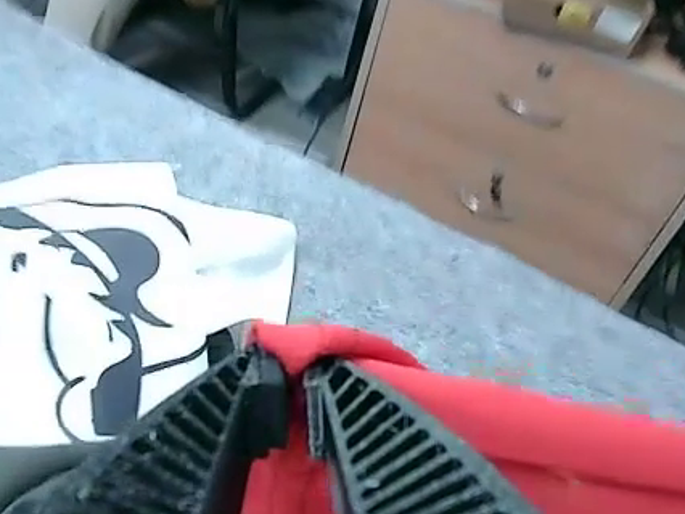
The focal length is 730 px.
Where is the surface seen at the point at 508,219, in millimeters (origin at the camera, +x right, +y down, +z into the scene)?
(245, -56, 1083)

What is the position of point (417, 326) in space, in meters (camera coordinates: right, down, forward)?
(0.035, 0.033, 0.342)

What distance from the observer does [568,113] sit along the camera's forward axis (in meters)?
0.954

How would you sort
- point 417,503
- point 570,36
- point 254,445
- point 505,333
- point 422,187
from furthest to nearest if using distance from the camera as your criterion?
point 422,187
point 570,36
point 505,333
point 254,445
point 417,503

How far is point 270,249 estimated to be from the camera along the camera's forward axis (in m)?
0.357

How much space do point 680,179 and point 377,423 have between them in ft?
3.068

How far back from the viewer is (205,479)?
9.3 cm

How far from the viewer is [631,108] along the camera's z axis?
2.991 ft

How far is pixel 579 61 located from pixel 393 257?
0.645 m

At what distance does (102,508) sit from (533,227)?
103.6 centimetres

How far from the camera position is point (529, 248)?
3.591 feet

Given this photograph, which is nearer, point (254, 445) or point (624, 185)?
point (254, 445)

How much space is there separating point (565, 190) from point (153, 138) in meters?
0.726

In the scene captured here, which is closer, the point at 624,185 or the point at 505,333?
the point at 505,333

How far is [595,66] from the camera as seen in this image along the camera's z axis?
0.903 m

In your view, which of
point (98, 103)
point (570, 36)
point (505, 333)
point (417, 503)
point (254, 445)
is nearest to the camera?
point (417, 503)

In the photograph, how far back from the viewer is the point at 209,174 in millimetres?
404

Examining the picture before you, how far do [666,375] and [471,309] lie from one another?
92mm

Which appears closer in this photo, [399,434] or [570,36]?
[399,434]

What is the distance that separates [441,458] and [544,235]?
101.9cm

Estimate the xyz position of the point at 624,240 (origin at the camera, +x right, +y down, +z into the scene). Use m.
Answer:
(0.387, -0.024, 1.019)

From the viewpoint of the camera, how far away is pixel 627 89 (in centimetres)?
90.1

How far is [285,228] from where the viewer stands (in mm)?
369
